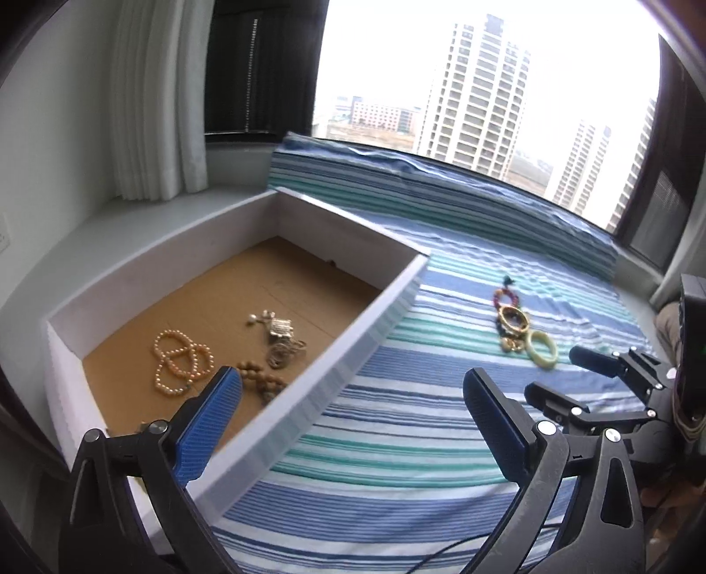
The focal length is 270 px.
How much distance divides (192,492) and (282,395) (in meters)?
0.105

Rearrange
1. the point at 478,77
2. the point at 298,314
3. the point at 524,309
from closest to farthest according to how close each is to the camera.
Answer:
the point at 298,314 → the point at 524,309 → the point at 478,77

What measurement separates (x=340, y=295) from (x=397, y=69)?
68.3 cm

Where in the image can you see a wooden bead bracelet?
[260,379]

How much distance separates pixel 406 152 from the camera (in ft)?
2.416

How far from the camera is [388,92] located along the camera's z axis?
0.639m

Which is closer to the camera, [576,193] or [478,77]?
[478,77]

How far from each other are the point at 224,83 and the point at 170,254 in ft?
2.238

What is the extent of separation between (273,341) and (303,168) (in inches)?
19.44

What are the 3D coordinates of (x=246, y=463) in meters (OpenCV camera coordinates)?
(-0.078, 0.128, 0.164)

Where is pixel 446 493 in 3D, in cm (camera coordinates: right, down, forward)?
(10.3, 21.6, 22.1)

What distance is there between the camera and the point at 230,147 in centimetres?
66.4

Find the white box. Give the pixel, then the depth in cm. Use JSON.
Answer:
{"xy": [265, 424], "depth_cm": 17.4}

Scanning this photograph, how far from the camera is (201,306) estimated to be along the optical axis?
1.196ft

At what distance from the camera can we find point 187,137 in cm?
55.7

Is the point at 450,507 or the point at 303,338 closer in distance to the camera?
the point at 450,507

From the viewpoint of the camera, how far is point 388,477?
0.235m

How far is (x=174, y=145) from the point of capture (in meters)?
0.551

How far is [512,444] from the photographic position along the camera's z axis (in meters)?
0.067
